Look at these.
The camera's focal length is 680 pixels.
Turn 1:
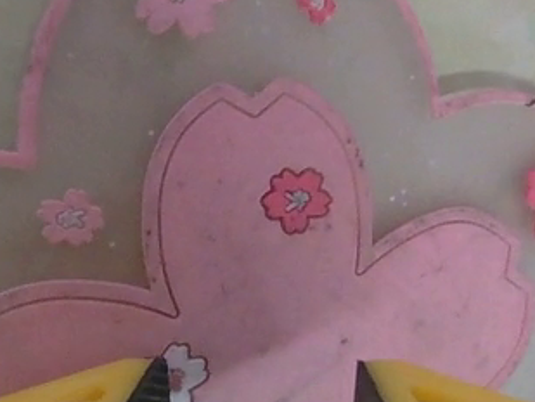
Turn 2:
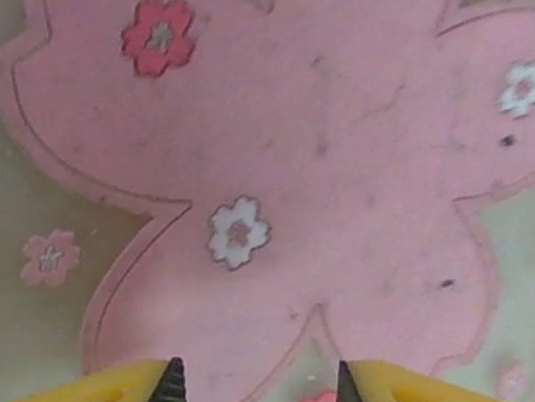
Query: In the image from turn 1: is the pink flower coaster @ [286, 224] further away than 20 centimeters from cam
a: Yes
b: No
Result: b
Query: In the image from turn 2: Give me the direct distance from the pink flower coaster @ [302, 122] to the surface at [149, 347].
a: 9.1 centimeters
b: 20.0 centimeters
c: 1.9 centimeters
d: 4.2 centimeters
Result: d
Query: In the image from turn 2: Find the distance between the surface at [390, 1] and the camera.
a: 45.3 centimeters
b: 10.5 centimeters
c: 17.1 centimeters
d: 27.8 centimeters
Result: b
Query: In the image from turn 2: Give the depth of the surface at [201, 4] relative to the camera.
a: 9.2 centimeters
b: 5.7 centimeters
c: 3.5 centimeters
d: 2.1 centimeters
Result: a
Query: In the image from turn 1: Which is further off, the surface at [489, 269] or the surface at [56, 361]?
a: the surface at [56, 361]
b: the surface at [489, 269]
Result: b
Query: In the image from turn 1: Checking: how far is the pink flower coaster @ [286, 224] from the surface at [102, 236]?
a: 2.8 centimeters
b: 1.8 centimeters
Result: a
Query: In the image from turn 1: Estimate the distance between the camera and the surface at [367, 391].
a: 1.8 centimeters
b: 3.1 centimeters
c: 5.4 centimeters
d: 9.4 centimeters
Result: d
